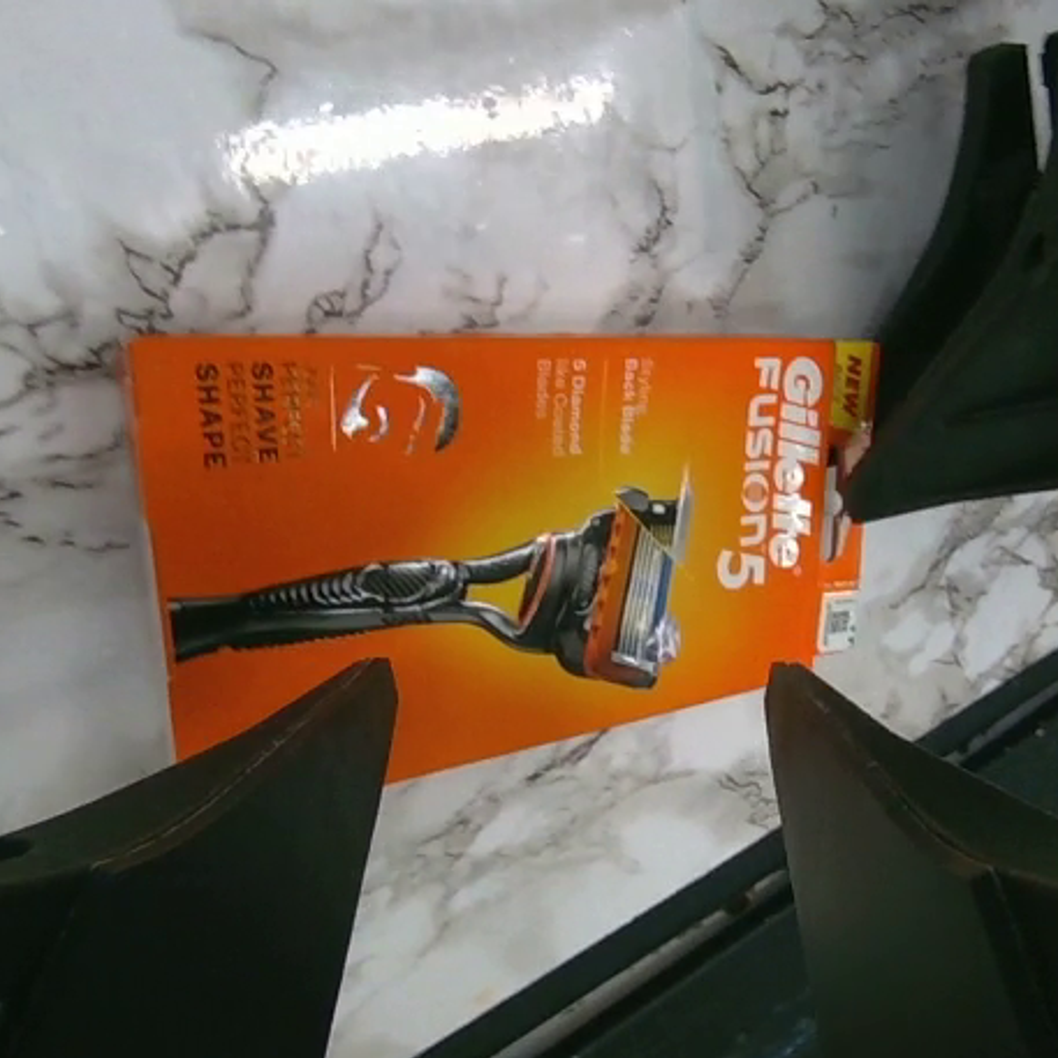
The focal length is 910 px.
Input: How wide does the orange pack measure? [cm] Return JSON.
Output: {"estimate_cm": 9.8}
